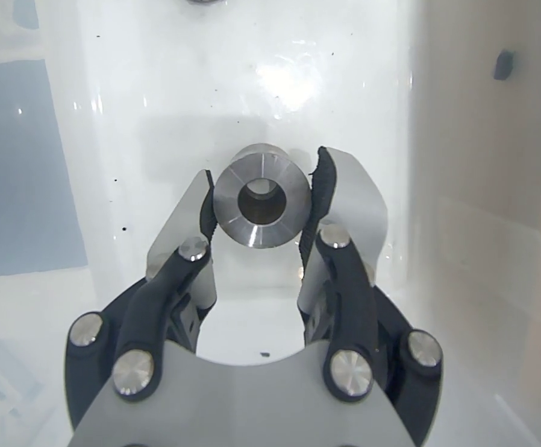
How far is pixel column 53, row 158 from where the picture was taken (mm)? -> Maybe 153 mm.
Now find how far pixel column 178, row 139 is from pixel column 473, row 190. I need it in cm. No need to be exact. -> approx 14 cm
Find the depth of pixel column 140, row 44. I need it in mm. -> Roughly 133 mm.
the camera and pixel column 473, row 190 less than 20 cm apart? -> Yes
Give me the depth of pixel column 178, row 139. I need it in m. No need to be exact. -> Estimated at 0.15 m.
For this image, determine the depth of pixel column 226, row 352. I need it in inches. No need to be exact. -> Roughly 8 in from the viewpoint.
